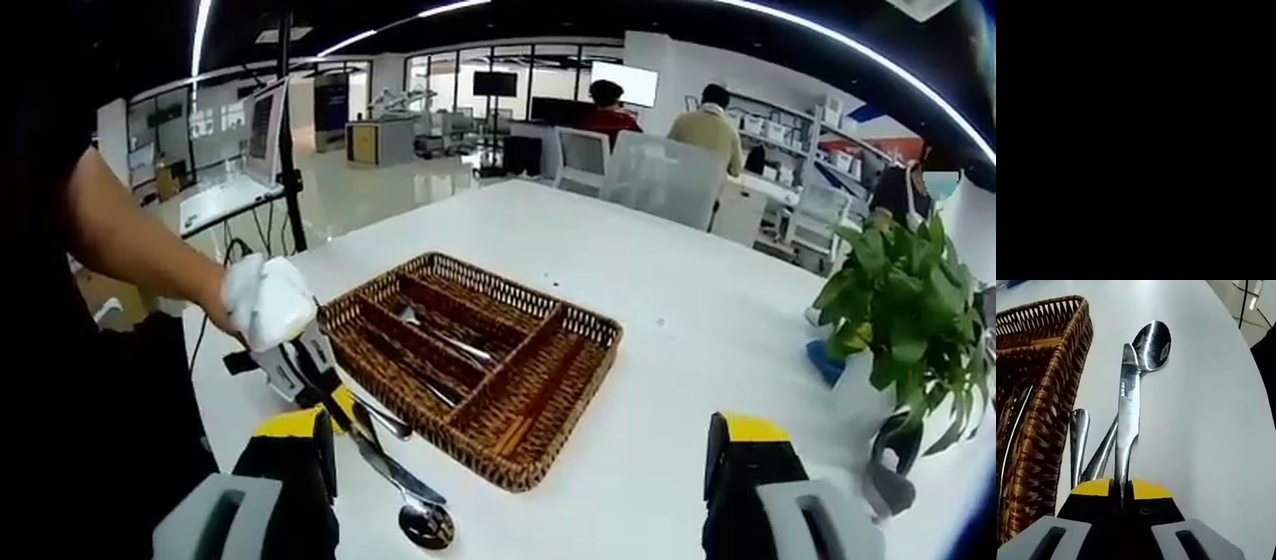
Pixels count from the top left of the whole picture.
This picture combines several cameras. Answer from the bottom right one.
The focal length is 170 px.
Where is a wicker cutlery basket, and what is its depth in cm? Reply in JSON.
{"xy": [1049, 405], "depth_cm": 11.4}
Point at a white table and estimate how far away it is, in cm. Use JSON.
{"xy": [1202, 398], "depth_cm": 15.8}
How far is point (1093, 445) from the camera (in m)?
0.140
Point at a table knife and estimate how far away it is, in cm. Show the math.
Location: (1126, 405)
Endpoints: (1117, 425), (1138, 426)
Size in pixels = √((1138 - 1117)² + (426 - 425)²) = 21 px
True size ≈ 1.8 cm
Depth = focal length × true size / size in pixels = 170 × 1.8 / 21 = 14.6 cm
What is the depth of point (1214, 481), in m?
0.117
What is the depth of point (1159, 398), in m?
0.161
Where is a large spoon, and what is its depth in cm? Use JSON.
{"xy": [1149, 346], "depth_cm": 17.3}
